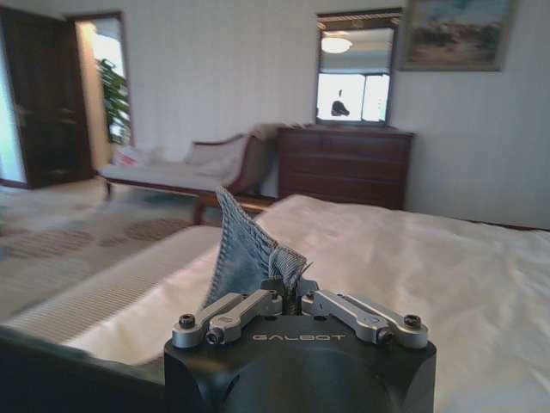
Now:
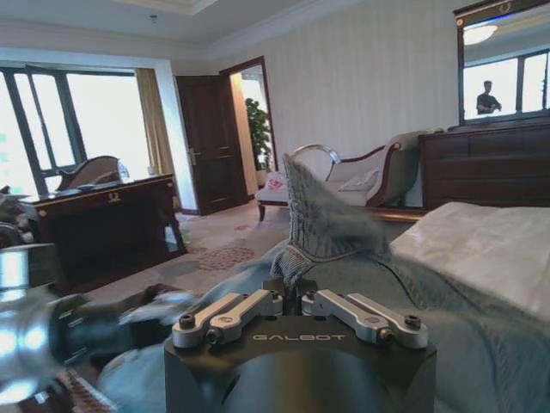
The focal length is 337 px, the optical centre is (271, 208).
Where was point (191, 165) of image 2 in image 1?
[18, 126]
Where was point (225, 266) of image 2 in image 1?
[50, 253]
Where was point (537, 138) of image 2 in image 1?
[372, 145]
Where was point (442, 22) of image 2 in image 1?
[305, 23]
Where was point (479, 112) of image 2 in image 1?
[332, 115]
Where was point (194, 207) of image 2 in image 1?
[20, 179]
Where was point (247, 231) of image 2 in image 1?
[88, 212]
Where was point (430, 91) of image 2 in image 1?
[292, 87]
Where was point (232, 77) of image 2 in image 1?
[80, 26]
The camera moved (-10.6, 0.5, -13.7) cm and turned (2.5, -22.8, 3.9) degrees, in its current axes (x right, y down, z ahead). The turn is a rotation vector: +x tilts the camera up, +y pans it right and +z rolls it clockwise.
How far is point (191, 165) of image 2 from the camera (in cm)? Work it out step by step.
In image 1: (18, 126)
Lens distortion: small
Corrected for the turn = (18, 126) rotated by (-2.5, 22.8, -3.9) degrees = (184, 165)
Disparity in x = 184 - 191 = -7 px, too small to triangulate
Depth by eye ≈ 466.0 cm
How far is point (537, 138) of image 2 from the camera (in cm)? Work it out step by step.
In image 1: (372, 145)
Lens distortion: small
Corrected for the turn = (372, 145) rotated by (-2.5, 22.8, -3.9) degrees = (541, 134)
Disparity in x = 541 - 537 = 4 px, too small to triangulate
Depth by eye ≈ 238.1 cm
